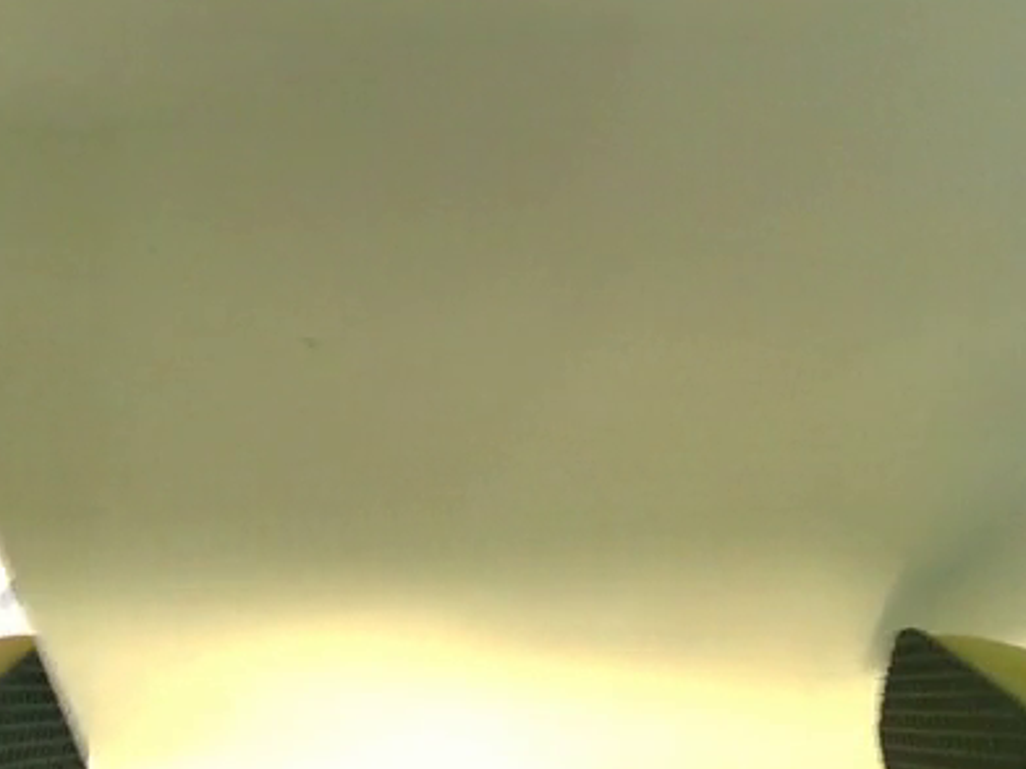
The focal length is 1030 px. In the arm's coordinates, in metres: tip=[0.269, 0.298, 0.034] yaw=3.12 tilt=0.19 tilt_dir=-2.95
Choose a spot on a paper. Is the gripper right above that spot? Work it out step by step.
Paper: at (493, 328)
Spot straight below the gripper: (469, 628)
Offset right in the image ≈ 0.002 m
Offset up in the image ≈ 0.033 m
Image right, in the arm's axes = (cos(yaw), sin(yaw)) = (cos(3.12), sin(3.12)) = (-1.000, 0.022)
Image up, in the arm's axes = (-sin(yaw), cos(yaw)) = (-0.022, -1.000)
Move = offset right × image right + offset up × image up = 0.002 × (-1.000, 0.022) + 0.033 × (-0.022, -1.000) = (-0.003, -0.033) m
Target = tip + move = (0.269, 0.298) + (-0.003, -0.033) = (0.266, 0.265) m
Distance to move = √((-0.003)² + (-0.033)²) = 0.033 m
Lined up (within 0.02 m)? 0.033 ≥ 0.02, so no
